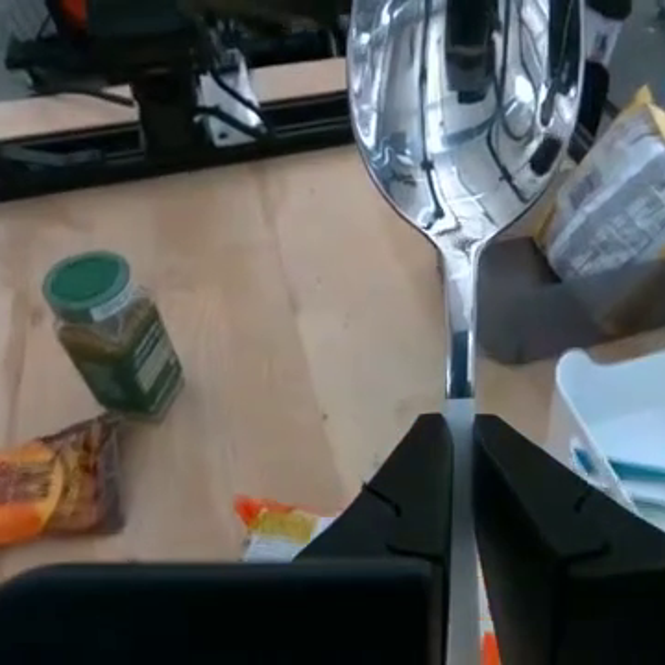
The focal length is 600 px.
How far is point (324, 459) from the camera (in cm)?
36.4
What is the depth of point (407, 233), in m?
0.504
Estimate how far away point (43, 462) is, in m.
0.344
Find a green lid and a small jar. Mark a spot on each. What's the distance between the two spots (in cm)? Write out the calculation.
Green lid: at (85, 283), depth ~ 30.9 cm
Small jar: at (109, 329), depth ~ 31.2 cm
Gap across the image ~ 2.7 cm
Depth gap = 31.2 - 30.9 = 0.3 cm
Distance = sqrt(gap across the image**2 + depth gap**2) = sqrt(2.7**2 + 0.3**2) = 2.7 cm
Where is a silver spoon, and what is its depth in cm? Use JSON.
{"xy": [462, 65], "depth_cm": 10.8}
